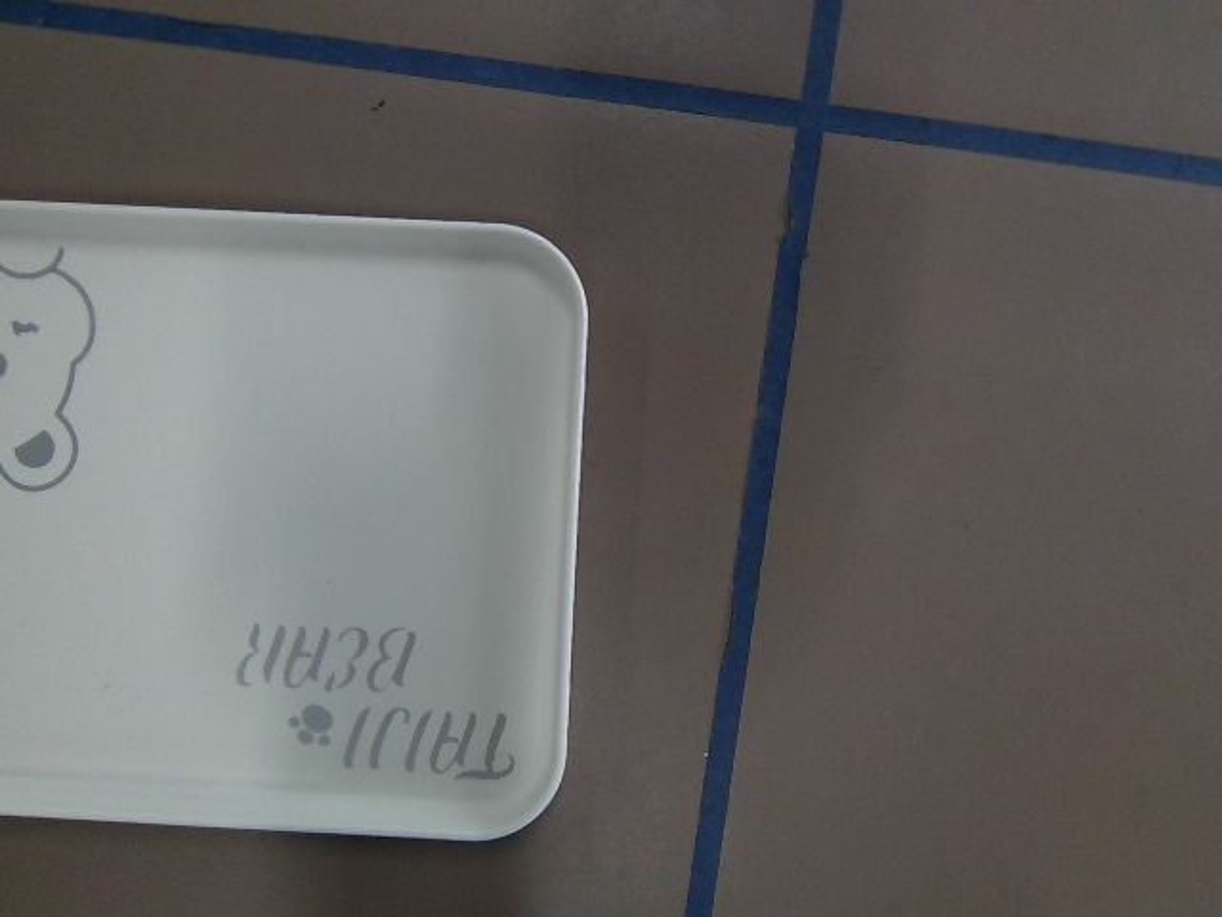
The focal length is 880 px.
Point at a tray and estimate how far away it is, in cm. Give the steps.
Pixel: (291, 434)
Opposite edges: (267, 827), (295, 217)
Size in pixels = sqrt((295 - 267)^2 + (827 - 217)^2) = 611 px
Physical size ≈ 22.7 cm
Depth = focal length * physical size / size in pixels = 880 * 22.7 / 611 = 32.7 cm
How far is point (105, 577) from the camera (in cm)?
33.1
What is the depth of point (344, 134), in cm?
32.8
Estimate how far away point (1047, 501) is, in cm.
33.3
